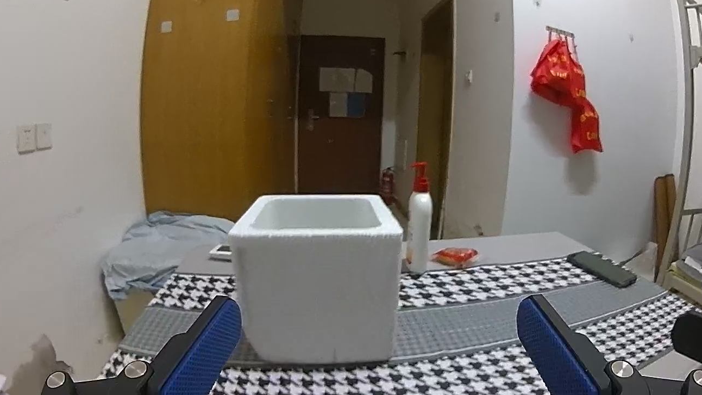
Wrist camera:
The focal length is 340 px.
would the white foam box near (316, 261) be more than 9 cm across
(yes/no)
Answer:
yes
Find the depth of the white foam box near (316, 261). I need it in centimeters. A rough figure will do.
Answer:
32 cm
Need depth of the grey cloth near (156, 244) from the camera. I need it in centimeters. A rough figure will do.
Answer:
120 cm
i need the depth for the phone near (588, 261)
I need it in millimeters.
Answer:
611 mm
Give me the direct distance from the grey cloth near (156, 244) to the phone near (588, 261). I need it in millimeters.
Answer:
1517 mm
